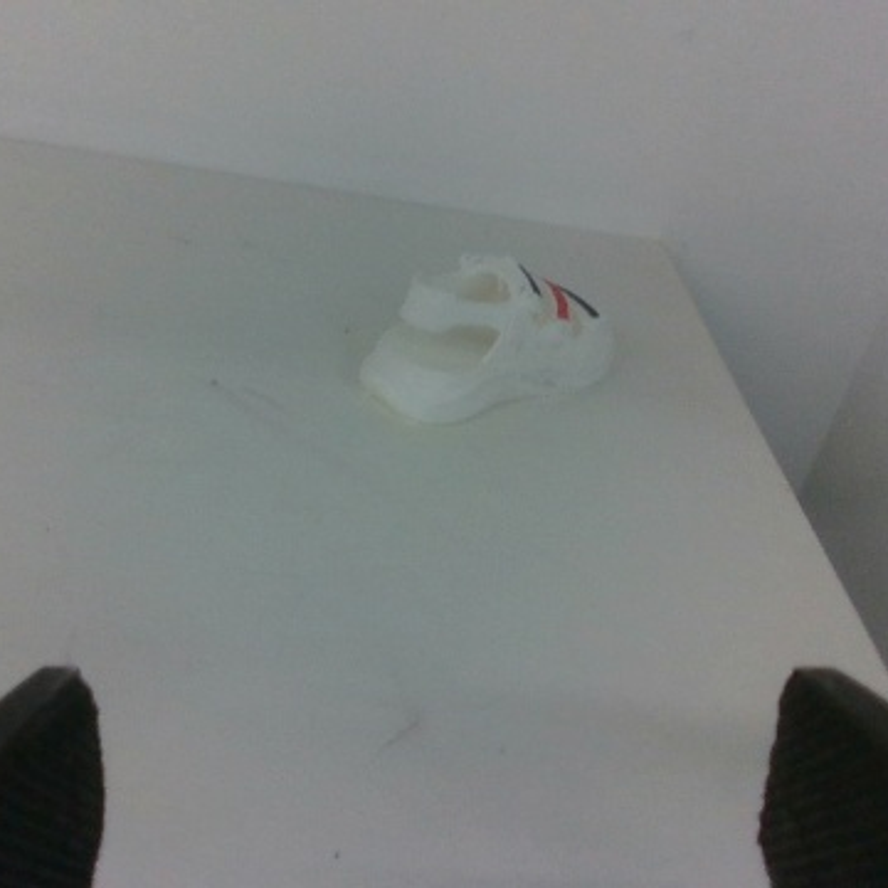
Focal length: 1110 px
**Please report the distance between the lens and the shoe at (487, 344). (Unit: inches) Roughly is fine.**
19

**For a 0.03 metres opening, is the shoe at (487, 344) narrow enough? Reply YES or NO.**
NO

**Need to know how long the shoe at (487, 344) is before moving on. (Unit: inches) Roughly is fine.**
4

